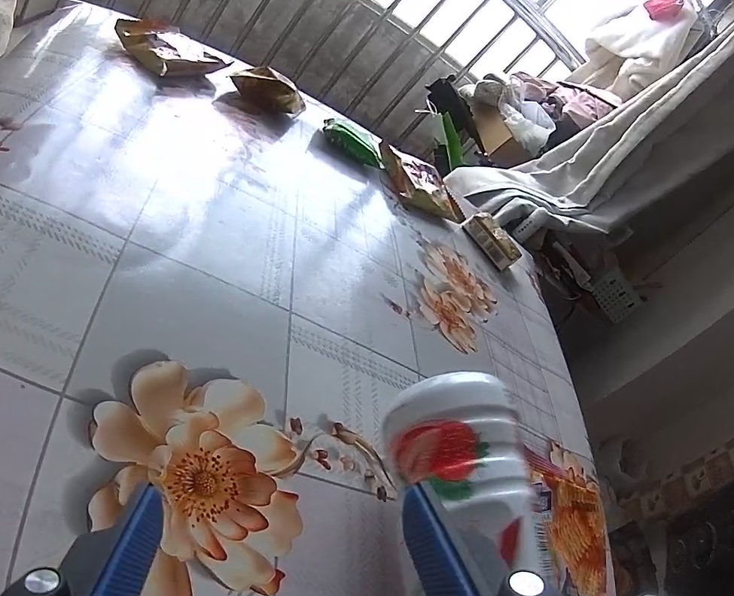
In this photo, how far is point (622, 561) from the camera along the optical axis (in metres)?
1.158

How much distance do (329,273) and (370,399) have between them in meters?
0.095

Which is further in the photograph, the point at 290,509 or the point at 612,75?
the point at 612,75

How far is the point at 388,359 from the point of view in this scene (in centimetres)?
29.8

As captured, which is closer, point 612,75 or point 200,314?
point 200,314

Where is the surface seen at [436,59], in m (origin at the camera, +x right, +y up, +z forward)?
(0.359, 1.102, 1.926)

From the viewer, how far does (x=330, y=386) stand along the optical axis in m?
0.247

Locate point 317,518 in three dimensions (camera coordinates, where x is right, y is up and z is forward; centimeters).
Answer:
(-2.0, -9.7, 18.8)

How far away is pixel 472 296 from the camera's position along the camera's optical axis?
0.460 meters

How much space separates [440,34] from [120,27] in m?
1.839

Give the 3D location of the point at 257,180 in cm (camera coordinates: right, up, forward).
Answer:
(-7.8, 9.0, 33.6)

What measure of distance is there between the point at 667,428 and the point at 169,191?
1961 mm

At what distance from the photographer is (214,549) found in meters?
0.148

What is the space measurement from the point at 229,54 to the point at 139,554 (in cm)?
211.7

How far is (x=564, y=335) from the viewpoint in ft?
4.066

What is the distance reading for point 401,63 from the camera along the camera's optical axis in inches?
76.18

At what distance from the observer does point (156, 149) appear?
0.932ft

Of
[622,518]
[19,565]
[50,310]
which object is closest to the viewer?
[19,565]

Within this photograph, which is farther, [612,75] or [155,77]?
[612,75]

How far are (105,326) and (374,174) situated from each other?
14.73 inches

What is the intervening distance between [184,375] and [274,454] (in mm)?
54

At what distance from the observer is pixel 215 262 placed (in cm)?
25.0

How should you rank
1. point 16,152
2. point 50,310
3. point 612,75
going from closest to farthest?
1. point 50,310
2. point 16,152
3. point 612,75
